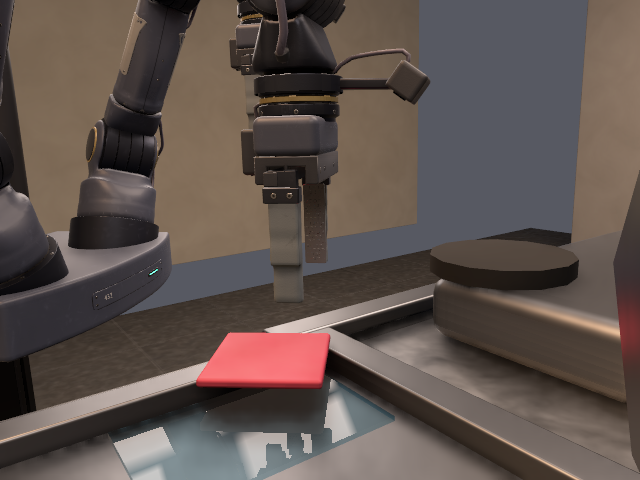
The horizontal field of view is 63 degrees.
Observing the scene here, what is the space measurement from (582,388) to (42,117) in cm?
413.1

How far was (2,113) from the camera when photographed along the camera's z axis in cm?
80.8

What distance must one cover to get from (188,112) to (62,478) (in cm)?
434.9

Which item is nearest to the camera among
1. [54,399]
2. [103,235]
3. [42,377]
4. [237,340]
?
[237,340]

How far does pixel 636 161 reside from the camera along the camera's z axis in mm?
3968

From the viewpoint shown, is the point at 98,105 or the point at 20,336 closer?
the point at 20,336

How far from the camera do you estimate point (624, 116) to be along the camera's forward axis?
3.99m

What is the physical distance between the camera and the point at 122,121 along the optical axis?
956 mm

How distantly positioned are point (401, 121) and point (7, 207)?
548.2 centimetres

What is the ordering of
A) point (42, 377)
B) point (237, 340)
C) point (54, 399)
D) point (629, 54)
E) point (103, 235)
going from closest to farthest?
point (237, 340) → point (103, 235) → point (54, 399) → point (42, 377) → point (629, 54)

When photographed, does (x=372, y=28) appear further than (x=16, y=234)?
Yes

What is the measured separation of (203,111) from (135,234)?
375.3 centimetres

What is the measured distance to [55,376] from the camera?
243.3 cm

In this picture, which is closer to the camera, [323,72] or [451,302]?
[323,72]

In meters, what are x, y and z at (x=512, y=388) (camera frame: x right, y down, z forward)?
(0.173, 0.133, 0.465)

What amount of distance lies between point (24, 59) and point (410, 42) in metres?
3.83

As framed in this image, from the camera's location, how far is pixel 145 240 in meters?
0.96

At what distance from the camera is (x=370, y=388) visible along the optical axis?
433 mm

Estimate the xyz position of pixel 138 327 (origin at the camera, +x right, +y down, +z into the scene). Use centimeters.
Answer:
(-106.5, 51.3, 303.9)

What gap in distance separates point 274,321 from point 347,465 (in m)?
2.77

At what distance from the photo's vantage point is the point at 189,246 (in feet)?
15.01

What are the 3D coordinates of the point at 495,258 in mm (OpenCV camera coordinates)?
(192, 20, 568)

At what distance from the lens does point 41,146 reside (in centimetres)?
379.3
